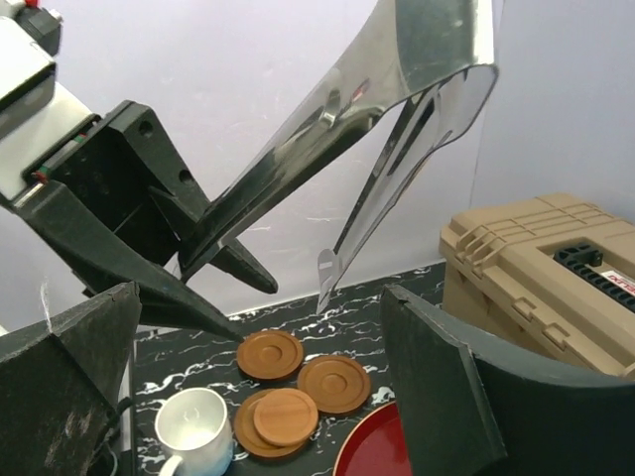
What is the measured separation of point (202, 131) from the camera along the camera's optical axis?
0.67m

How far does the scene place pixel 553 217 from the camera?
0.64 m

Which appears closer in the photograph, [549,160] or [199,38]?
[199,38]

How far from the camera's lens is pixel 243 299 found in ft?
2.72

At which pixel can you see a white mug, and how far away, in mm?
(194, 428), 510 mm

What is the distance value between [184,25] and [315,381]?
0.55 m

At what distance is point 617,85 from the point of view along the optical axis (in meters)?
0.65

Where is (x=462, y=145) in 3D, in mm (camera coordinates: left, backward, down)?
(-283, -875, -182)

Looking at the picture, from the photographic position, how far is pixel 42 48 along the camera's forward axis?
0.16 metres

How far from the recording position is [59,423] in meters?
0.09

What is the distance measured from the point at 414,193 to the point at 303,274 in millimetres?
277

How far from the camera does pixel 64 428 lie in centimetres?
9.2

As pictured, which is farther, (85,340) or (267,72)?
(267,72)

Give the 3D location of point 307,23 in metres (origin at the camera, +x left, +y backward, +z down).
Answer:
(0.017, -0.653, -0.325)

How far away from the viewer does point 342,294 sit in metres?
0.85

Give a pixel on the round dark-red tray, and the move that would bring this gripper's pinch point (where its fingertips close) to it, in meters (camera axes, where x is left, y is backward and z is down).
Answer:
[368,446], offset (-0.087, -0.418, 0.254)

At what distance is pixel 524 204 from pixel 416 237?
294mm

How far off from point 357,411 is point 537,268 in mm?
305

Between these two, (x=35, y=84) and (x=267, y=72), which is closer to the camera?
(x=35, y=84)

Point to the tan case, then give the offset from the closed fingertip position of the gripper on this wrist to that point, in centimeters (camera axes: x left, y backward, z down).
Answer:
[581, 278], offset (-32.8, -38.0, 2.8)
